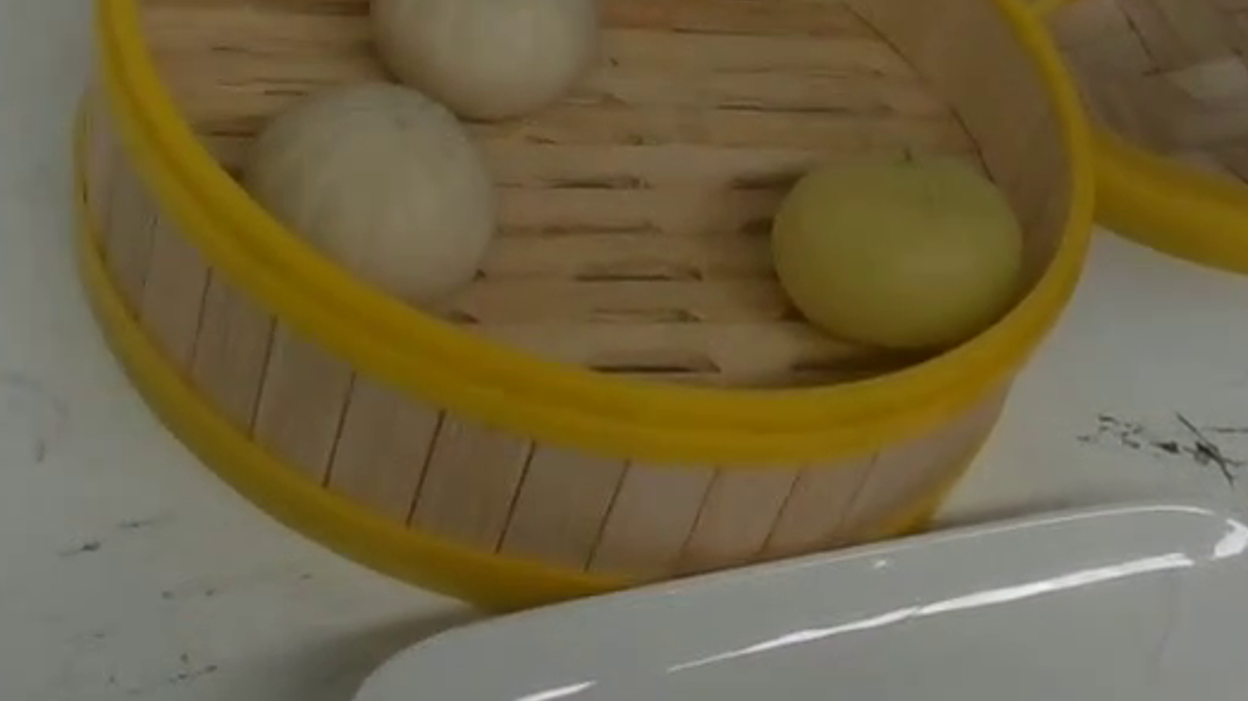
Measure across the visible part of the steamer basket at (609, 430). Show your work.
Real span ≈ 21.3 cm
Edges: (83, 112), (1082, 254)
Apparent span = sqrt((1082 - 83)^2 + (254 - 112)^2) = 1009 px
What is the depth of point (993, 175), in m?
0.53
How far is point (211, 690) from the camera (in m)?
0.41
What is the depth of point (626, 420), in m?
0.41
